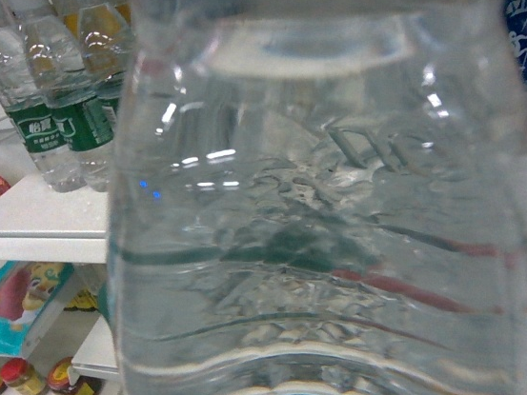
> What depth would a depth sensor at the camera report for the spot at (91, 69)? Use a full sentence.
The depth of the spot at (91, 69) is 39.5 cm.
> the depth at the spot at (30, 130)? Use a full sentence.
The photo places the spot at (30, 130) at a depth of 44.7 cm.
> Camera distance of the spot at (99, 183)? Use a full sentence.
The scene depth at the spot at (99, 183) is 47.7 cm.
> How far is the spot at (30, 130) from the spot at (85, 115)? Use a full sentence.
The Euclidean distance from the spot at (30, 130) to the spot at (85, 115) measures 8.2 cm.
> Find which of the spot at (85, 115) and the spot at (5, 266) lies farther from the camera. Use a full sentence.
Of the spot at (85, 115) and the spot at (5, 266), the camera is farther from the spot at (5, 266).
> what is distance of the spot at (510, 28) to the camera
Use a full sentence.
The depth of the spot at (510, 28) is 46.3 cm.
